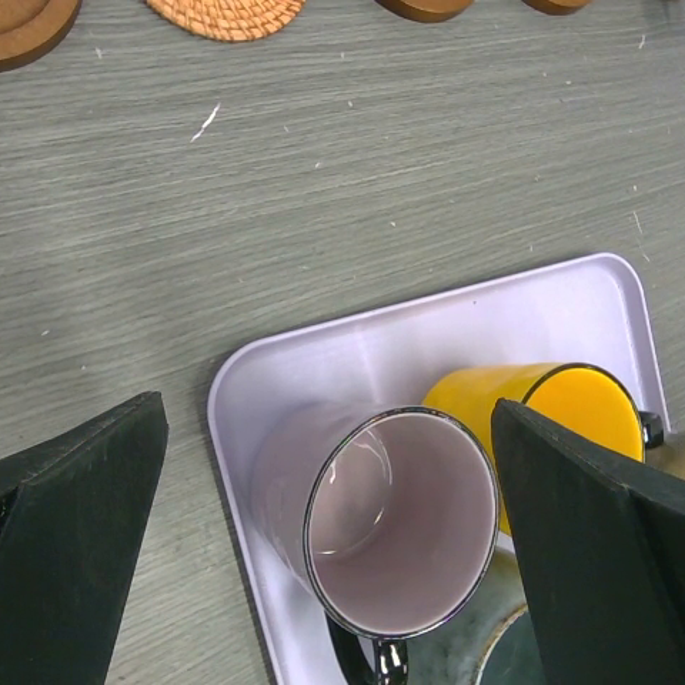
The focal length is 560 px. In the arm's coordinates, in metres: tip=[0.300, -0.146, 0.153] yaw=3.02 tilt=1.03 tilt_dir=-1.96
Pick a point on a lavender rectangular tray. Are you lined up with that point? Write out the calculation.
Lavender rectangular tray: at (578, 310)
Going straight down, the gripper lands at: (217, 403)
Gap right in the image ≈ 0.239 m
Gap up in the image ≈ 0.062 m
Image right, in the arm's axes = (cos(yaw), sin(yaw)) = (cos(3.02), sin(3.02)) = (-0.993, 0.121)
Image up, in the arm's axes = (-sin(yaw), cos(yaw)) = (-0.121, -0.993)
Move = gap right × image right + gap up × image up = 0.239 × (-0.993, 0.121) + 0.062 × (-0.121, -0.993) = (-0.245, -0.033) m
Target = tip + move = (0.300, -0.146) + (-0.245, -0.033) = (0.055, -0.179) m
Distance to move = √((-0.245)² + (-0.033)²) = 0.247 m
Lined up (within 0.02 m)? 0.247 ≥ 0.02, so no
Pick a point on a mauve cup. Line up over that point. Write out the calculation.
Mauve cup: at (378, 500)
Going straight down, the gripper lands at: (217, 403)
Gap right in the image ≈ 0.085 m
Gap up in the image ≈ -0.050 m
Image right, in the arm's axes = (cos(yaw), sin(yaw)) = (cos(3.02), sin(3.02)) = (-0.993, 0.121)
Image up, in the arm's axes = (-sin(yaw), cos(yaw)) = (-0.121, -0.993)
Move = gap right × image right + gap up × image up = 0.085 × (-0.993, 0.121) + (-0.050) × (-0.121, -0.993) = (-0.078, 0.060) m
Target = tip + move = (0.300, -0.146) + (-0.078, 0.060) = (0.222, -0.086) m
Distance to move = √((-0.078)² + 0.060²) = 0.098 m
Lined up before the move (within 0.02 m)? 0.098 ≥ 0.02, so no
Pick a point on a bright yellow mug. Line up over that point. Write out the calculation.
Bright yellow mug: at (578, 396)
Going straight down, the gripper lands at: (217, 403)
Gap right in the image ≈ 0.156 m
Gap up in the image ≈ 0.005 m
Image right, in the arm's axes = (cos(yaw), sin(yaw)) = (cos(3.02), sin(3.02)) = (-0.993, 0.121)
Image up, in the arm's axes = (-sin(yaw), cos(yaw)) = (-0.121, -0.993)
Move = gap right × image right + gap up × image up = 0.156 × (-0.993, 0.121) + 0.005 × (-0.121, -0.993) = (-0.156, 0.014) m
Target = tip + move = (0.300, -0.146) + (-0.156, 0.014) = (0.144, -0.132) m
Distance to move = √((-0.156)² + 0.014²) = 0.157 m
Lined up before the move (within 0.02 m)? 0.157 ≥ 0.02, so no
